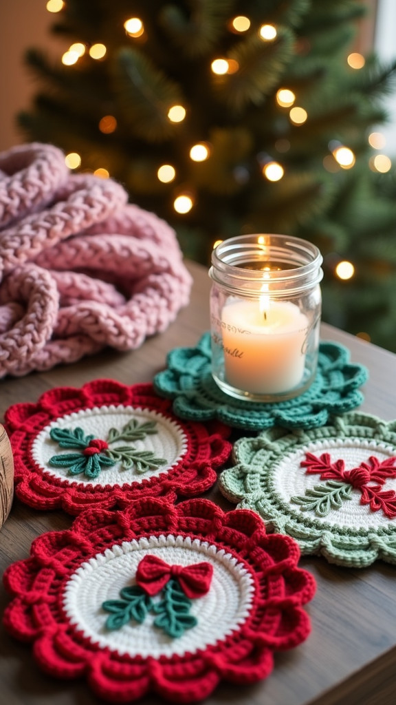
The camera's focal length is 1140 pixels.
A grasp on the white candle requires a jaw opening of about 53 mm.
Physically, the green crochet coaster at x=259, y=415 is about 132 mm in length.
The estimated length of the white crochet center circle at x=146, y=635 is 96 mm.
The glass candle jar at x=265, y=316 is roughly 69 mm across.
